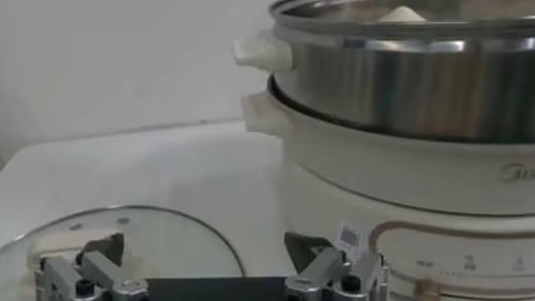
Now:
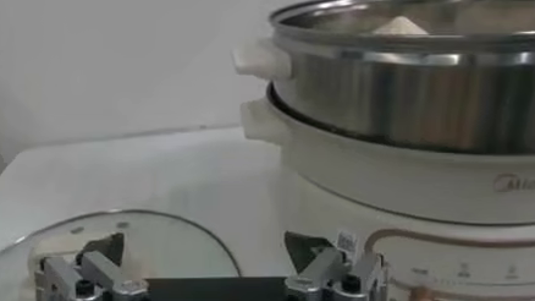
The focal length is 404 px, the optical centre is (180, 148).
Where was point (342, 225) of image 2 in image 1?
[346, 218]
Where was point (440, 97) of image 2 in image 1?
[445, 85]
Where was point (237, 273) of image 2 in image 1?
[240, 270]
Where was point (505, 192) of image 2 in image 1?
[511, 182]
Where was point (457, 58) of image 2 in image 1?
[462, 44]
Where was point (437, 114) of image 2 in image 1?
[442, 103]
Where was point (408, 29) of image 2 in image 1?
[410, 18]
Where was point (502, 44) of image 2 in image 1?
[508, 30]
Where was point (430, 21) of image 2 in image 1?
[433, 10]
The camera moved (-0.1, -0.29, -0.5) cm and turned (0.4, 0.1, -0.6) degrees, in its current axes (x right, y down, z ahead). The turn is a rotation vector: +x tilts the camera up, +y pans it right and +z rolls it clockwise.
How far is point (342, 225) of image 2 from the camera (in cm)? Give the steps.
Same point in image 1: (346, 218)
Lens distortion: small
Without the rotation = (346, 218) rotated by (-0.4, -0.1, 0.6) degrees = (345, 223)
Parallax in x = 345 - 342 = 3 px, too small to triangulate
Depth by eye ≈ 32.7 cm
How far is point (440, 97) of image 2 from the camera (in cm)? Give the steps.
Same point in image 1: (445, 85)
Lens distortion: small
Without the rotation = (445, 85) rotated by (-0.4, -0.1, 0.6) degrees = (444, 91)
Parallax in y = 91 - 97 = -6 px, too small to triangulate
Depth by eye ≈ 24.4 cm
